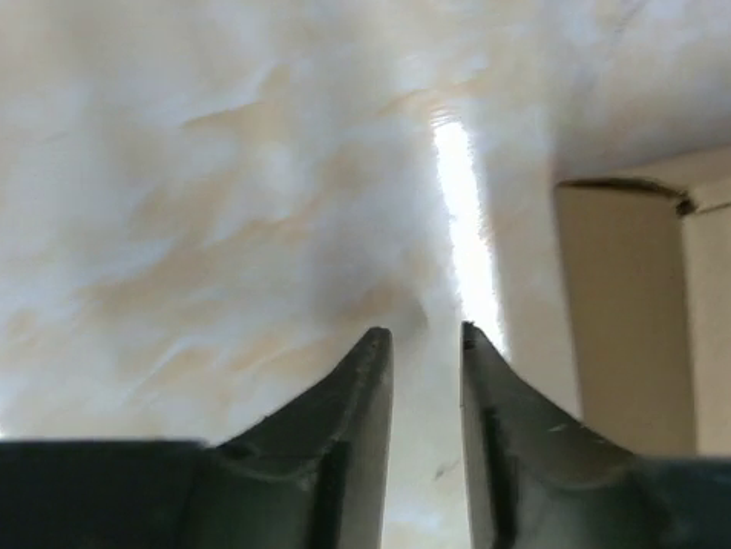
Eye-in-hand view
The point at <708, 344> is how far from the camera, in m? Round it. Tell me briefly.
0.12 m from the camera.
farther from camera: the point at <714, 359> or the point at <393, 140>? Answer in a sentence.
My answer is the point at <393, 140>.
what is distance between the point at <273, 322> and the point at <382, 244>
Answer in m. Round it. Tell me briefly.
Around 0.03 m.
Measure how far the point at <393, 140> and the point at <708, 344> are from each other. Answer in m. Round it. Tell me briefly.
Approximately 0.09 m.
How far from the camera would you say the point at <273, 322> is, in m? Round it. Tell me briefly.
Depth: 0.15 m.
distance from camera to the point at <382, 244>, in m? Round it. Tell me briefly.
Around 0.16 m.
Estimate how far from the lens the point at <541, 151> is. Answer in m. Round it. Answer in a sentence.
I'd estimate 0.16 m.
